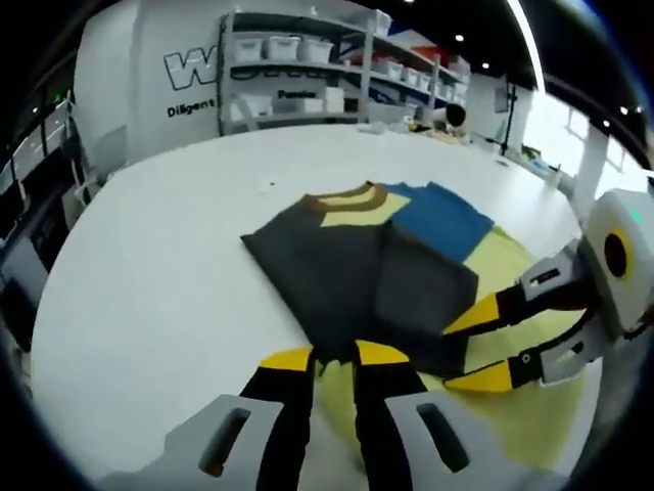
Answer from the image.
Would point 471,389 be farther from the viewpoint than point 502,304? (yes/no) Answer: no
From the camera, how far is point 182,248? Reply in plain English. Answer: Roughly 20 cm.
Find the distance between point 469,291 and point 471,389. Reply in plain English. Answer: Best guess: 10 cm.
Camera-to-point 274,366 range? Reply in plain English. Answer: About 8 cm.
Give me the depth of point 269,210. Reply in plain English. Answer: About 27 cm from the camera.
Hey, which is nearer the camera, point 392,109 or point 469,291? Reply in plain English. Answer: Point 469,291, I think.
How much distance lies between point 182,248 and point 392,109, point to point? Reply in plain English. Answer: 140 cm or so.
